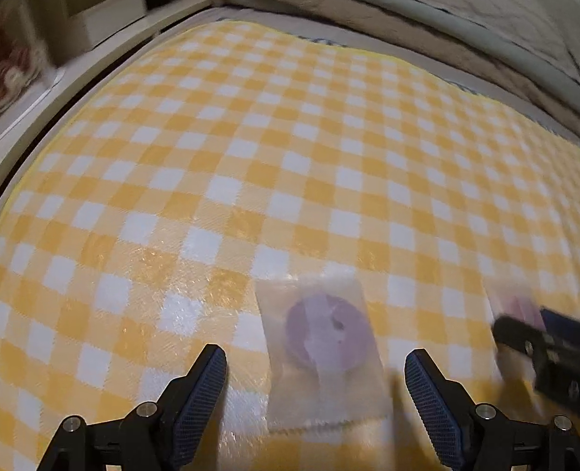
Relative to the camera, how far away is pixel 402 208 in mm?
202

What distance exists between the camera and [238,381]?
12.7 cm

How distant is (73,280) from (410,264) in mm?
208

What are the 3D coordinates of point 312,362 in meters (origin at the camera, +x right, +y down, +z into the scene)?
(0.011, 0.063, 0.137)

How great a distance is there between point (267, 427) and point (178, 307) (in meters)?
0.075

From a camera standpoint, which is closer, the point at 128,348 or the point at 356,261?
the point at 128,348

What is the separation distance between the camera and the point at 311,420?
12.0 cm

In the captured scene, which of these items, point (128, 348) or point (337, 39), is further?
point (337, 39)

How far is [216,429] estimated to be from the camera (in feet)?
0.371

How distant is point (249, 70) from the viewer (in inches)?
10.82

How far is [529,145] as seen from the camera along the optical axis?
0.932 ft

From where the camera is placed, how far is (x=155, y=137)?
0.671 ft

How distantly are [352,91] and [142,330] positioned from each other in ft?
0.940

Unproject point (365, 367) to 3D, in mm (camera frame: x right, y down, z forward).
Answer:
(38, 68, 138)

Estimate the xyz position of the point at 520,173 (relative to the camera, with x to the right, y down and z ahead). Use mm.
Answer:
(252, -77, 250)

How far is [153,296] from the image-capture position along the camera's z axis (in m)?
0.143

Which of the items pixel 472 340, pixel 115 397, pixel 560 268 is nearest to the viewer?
pixel 115 397

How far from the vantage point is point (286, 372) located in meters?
0.133

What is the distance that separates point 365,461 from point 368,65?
39.7cm

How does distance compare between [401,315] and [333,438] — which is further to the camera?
[401,315]

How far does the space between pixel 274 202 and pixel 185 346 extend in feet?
0.334

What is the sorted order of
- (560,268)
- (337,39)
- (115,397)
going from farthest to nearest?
(337,39)
(560,268)
(115,397)

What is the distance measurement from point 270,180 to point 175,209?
6.6cm
